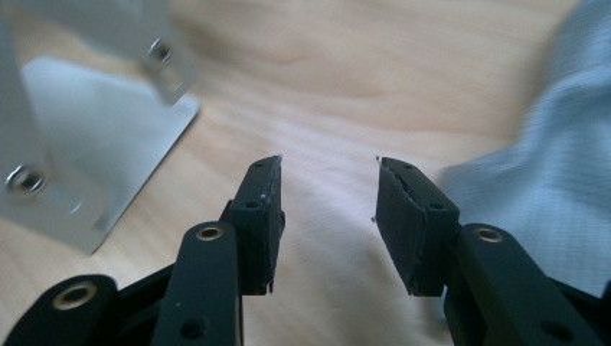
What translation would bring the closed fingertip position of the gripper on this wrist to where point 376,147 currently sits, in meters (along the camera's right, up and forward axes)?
(0.024, 0.018, 0.029)

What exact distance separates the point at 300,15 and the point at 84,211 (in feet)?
0.540

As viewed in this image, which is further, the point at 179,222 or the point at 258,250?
the point at 179,222

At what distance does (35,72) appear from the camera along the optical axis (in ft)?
0.647

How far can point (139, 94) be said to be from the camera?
177 mm

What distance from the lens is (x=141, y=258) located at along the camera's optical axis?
0.125 metres

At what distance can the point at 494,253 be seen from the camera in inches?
2.45

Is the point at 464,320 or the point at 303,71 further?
the point at 303,71

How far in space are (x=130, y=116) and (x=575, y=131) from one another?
208mm

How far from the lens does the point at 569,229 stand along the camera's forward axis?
0.112 metres

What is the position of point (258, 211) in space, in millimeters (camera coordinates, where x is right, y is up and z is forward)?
(-11, -9, 72)

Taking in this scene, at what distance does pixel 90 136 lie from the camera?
16.4 centimetres

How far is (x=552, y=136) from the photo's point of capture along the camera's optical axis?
12.8 centimetres

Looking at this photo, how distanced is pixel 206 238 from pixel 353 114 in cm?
10.6

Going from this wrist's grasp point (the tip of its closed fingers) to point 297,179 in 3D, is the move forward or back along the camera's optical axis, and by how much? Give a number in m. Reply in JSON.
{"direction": "forward", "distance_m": 0.024}

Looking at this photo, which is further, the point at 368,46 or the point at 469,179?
the point at 368,46

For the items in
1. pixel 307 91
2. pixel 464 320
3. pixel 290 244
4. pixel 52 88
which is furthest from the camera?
pixel 52 88

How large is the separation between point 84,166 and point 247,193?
0.394 feet

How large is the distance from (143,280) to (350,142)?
0.339 feet

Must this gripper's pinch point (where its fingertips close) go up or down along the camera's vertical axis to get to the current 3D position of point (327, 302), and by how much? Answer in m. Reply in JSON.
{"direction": "down", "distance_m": 0.038}

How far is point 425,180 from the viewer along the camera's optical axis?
8.4cm

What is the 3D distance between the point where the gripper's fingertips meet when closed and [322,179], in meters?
0.023

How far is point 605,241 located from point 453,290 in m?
0.082

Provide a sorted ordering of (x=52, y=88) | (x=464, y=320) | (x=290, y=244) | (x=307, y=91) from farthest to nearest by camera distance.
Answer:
1. (x=52, y=88)
2. (x=307, y=91)
3. (x=290, y=244)
4. (x=464, y=320)

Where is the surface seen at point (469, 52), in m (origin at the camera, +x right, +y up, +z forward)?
(0.088, 0.065, 0.168)

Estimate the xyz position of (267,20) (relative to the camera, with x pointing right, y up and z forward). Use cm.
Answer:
(-2.4, 9.8, 20.2)

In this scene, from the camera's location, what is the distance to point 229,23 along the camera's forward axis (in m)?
0.204
